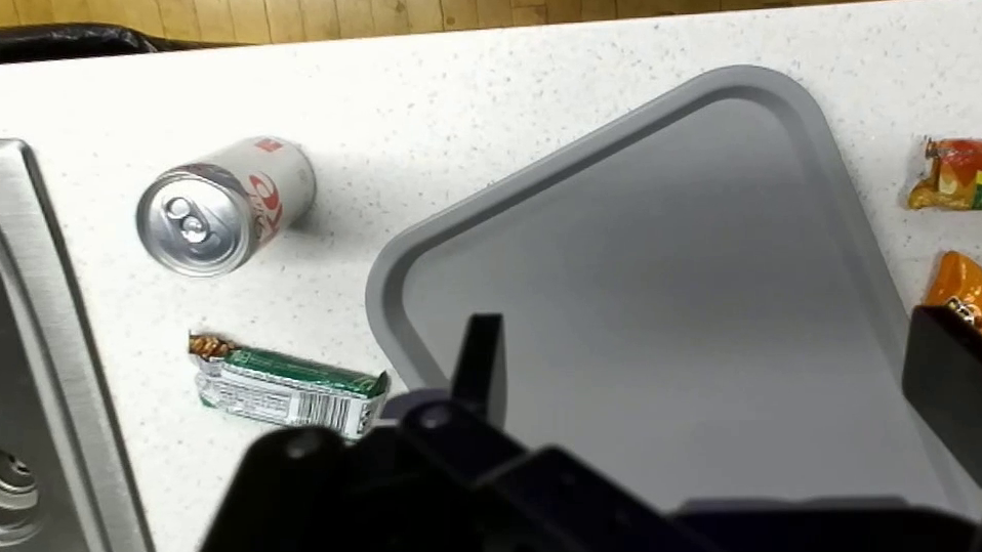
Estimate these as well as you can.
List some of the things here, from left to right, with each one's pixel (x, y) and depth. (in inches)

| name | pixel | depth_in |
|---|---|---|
| silver soda can | [207, 216] | 14.2 |
| green granola bar | [259, 384] | 18.8 |
| gray plastic tray | [695, 293] | 19.1 |

